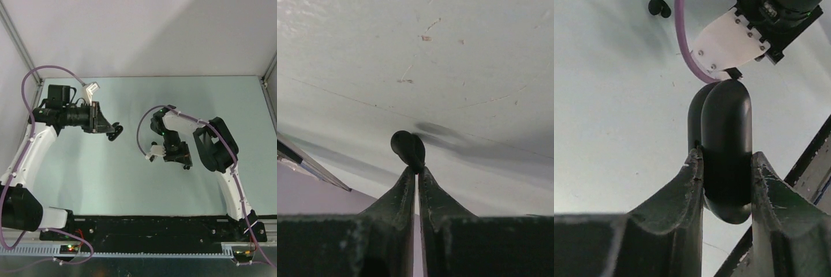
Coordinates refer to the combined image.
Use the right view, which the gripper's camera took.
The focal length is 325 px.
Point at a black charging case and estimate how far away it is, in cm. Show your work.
Position in the image: (726, 124)
Endpoints: (720, 82), (720, 218)
Size in pixels = 218 − 82 = 136 px
True size ≈ 6.0 cm
Depth = focal length × true size ÷ size in pixels = 325 × 6.0 ÷ 136 = 14.3 cm
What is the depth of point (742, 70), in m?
0.45
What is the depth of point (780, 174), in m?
0.49
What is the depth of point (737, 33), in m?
0.35
